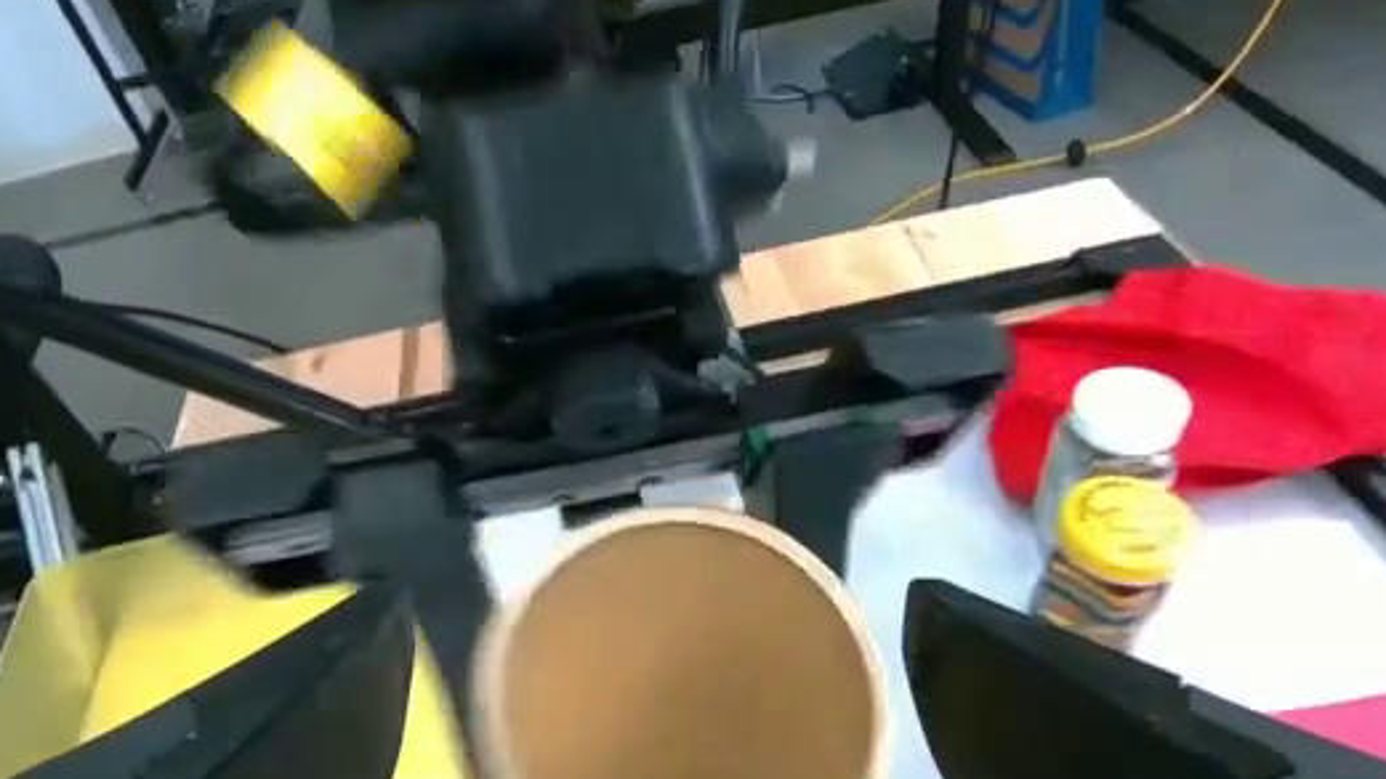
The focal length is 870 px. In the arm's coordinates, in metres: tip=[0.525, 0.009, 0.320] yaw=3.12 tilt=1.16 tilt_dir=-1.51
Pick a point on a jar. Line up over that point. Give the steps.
Jar: pixel (1121, 533)
Spot straight below the gripper: (681, 678)
Error right in the image ~ 0.167 m
Error up in the image ~ 0.161 m
Image right, in the arm's axes = (cos(yaw), sin(yaw)) = (cos(3.12), sin(3.12)) = (-1.000, 0.022)
Image up, in the arm's axes = (-sin(yaw), cos(yaw)) = (-0.022, -1.000)
Move = error right * image right + error up * image up = 0.167 * (-1.000, 0.022) + 0.161 * (-0.022, -1.000) = (-0.171, -0.157) m
Target = tip + move = (0.525, 0.009) + (-0.171, -0.157) = (0.354, -0.148) m
Distance to move = sqrt((-0.171)**2 + (-0.157)**2) = 0.232 m
Lined up before moving (within 0.02 m)? 0.232 >= 0.02, so no
